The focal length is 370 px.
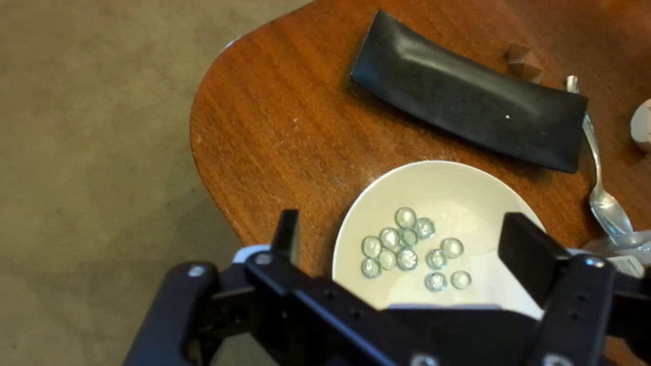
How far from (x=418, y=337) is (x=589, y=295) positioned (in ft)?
0.162

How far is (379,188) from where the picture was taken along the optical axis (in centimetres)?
36.3

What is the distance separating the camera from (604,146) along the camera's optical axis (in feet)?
1.469

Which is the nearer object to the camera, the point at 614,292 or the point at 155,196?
the point at 614,292

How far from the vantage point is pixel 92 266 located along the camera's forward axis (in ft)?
3.350

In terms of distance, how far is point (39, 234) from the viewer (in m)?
1.028

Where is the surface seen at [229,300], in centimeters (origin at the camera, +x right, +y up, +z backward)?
(-2.9, -3.4, -11.1)

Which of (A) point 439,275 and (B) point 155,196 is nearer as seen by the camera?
(A) point 439,275

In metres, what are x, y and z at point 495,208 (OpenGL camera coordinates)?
(0.170, -0.025, -0.380)

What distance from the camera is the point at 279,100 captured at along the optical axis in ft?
1.322

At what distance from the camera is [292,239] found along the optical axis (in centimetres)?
13.1

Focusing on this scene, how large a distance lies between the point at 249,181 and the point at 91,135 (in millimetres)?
994

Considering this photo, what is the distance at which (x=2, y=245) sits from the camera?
1007 mm

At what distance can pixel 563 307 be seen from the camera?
8.8 cm

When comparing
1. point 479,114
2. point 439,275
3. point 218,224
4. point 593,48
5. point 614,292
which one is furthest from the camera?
point 218,224

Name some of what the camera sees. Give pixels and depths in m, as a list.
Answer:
- curved black dish [468, 97]: 0.411 m

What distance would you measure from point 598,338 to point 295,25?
429 mm

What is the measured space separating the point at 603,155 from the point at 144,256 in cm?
105.8
